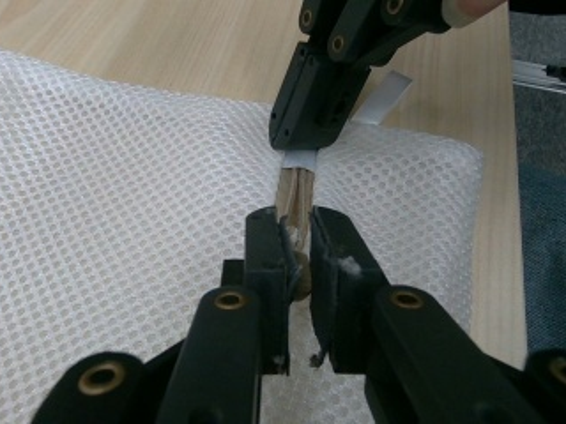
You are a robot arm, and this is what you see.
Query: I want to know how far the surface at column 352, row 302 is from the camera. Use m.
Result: Around 0.074 m
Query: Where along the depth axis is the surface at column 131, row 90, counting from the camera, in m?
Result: Around 0.168 m
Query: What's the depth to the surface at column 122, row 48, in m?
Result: Around 0.189 m
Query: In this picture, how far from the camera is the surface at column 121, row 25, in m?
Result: Around 0.197 m
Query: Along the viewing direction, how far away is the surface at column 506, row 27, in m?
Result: Around 0.208 m
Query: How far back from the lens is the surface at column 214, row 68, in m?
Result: Around 0.186 m
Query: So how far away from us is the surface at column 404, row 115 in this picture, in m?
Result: Around 0.176 m
